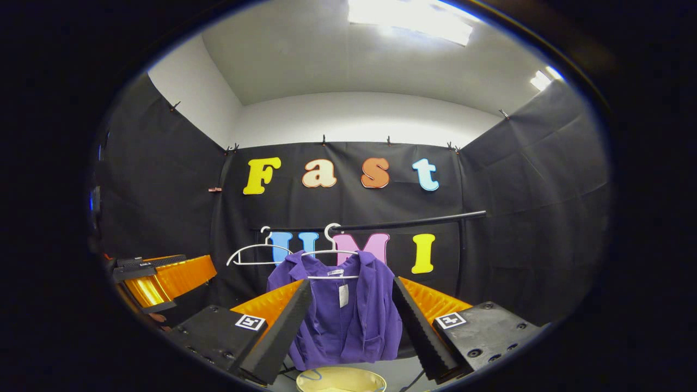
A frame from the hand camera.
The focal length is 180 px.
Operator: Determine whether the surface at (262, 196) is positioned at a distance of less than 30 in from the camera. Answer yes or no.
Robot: No
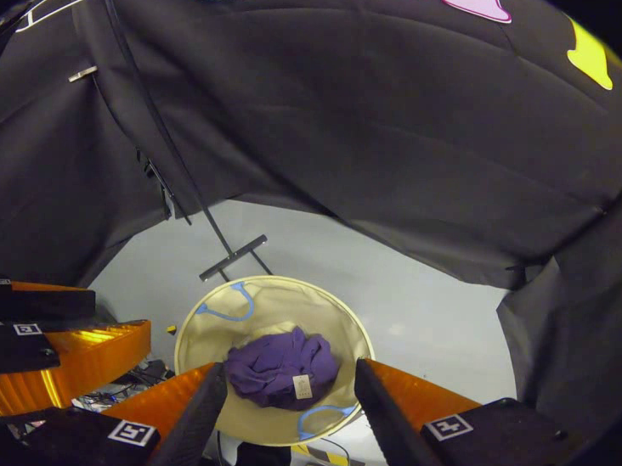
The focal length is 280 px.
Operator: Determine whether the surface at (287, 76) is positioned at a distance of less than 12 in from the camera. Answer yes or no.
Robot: No
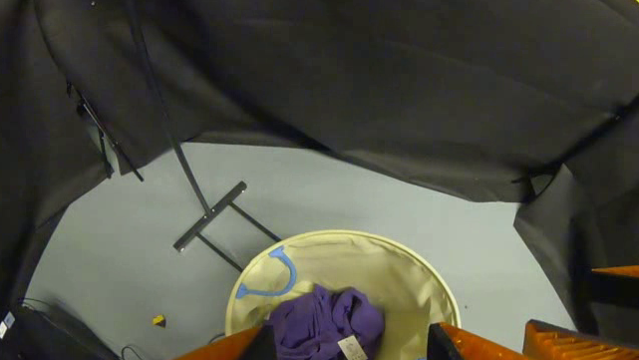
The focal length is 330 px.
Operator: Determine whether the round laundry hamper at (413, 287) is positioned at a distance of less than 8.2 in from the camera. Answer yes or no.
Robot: No
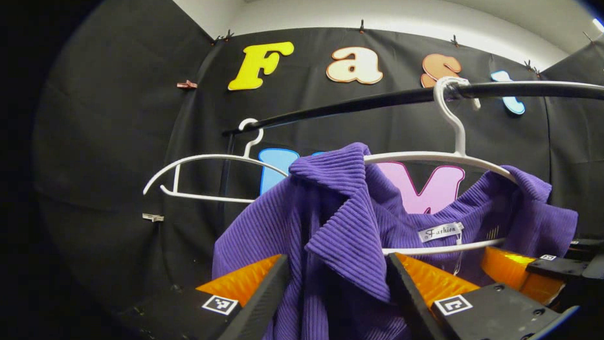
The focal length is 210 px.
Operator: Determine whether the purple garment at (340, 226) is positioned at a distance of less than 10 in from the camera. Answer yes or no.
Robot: Yes
